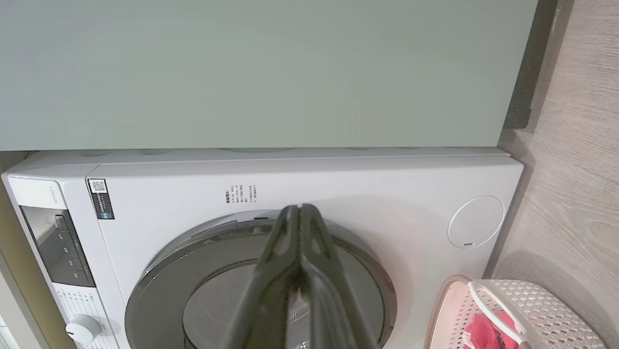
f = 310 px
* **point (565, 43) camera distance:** 511 millimeters
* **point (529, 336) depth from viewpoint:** 402 millimeters
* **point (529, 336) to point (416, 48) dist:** 423 millimeters
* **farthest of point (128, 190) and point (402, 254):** Point (402, 254)
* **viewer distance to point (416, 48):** 454 millimeters
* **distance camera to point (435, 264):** 604 millimeters
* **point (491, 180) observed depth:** 553 millimeters
